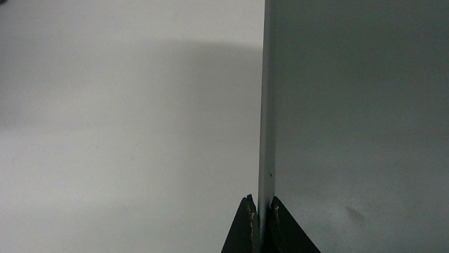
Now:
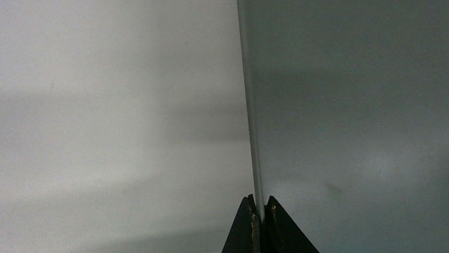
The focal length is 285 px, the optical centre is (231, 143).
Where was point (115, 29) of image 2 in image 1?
[200, 38]
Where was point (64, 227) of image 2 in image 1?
[167, 122]
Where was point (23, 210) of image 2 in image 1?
[150, 112]
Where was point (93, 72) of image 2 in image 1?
[188, 56]
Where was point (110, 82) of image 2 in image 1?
[195, 60]
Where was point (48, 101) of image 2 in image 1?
[166, 67]
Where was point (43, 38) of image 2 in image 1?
[167, 42]
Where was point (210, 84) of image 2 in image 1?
[247, 61]
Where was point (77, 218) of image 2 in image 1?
[174, 118]
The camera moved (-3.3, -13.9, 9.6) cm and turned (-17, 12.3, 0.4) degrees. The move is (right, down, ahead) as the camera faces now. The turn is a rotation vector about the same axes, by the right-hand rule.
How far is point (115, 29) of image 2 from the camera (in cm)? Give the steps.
Match in image 1: (200, 38)
Lens distortion: small
With the camera's turn undone = (200, 38) rotated by (17, -12.3, -0.4) degrees = (122, -83)
Disparity in y = -83 - 29 = -112 px
Pixels from centre = -83 - 143 = -226 px
Depth = (focal length * move down - pixels from centre * move ahead) / disparity = (285 * (-13.9) - (-226) * 9.6) / (-112) = (-3961.5 - (-2169.6)) / (-112) = -1791.9 / (-112) = 16.0 cm
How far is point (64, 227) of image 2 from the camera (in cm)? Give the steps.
Match in image 1: (167, 122)
Lens distortion: small
With the camera's turn undone = (167, 122) rotated by (17, -12.3, -0.4) degrees = (90, 27)
Disparity in y = 27 - 227 = -200 px
Pixels from centre = 27 - 143 = -116 px
Depth = (focal length * move down - pixels from centre * move ahead) / disparity = (285 * (-13.9) - (-116) * 9.6) / (-200) = (-3961.5 - (-1113.6)) / (-200) = -2847.9 / (-200) = 14.2 cm
